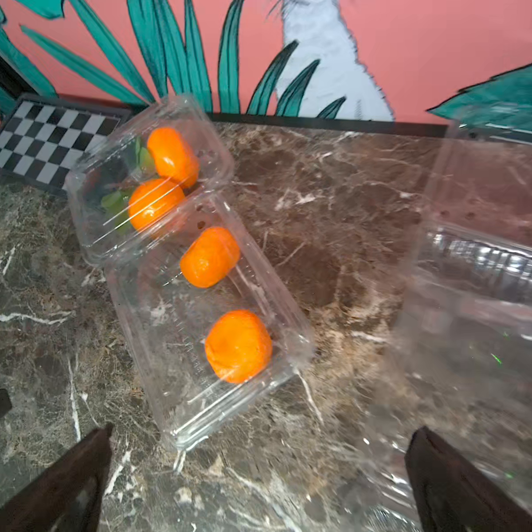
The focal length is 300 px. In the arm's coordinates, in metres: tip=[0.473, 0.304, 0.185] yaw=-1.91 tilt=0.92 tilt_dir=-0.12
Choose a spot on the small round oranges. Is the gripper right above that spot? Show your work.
Small round oranges: at (238, 344)
Where the gripper would land: (314, 428)
Offset right in the picture: about -0.052 m
Offset up in the picture: about 0.056 m
Picture right, in the arm's axes = (cos(yaw), sin(yaw)) = (cos(-1.91), sin(-1.91)) = (-0.333, -0.943)
Picture up, in the arm's axes = (-sin(yaw), cos(yaw)) = (0.943, -0.333)
Move = offset right * picture right + offset up * picture up = -0.052 * (-0.333, -0.943) + 0.056 * (0.943, -0.333) = (0.070, 0.030) m
Goal = tip + move = (0.473, 0.304) + (0.070, 0.030) = (0.543, 0.334) m
Distance to move = sqrt(0.070^2 + 0.030^2) = 0.076 m
Lined up (within 0.02 m)? 0.076 >= 0.02, so no
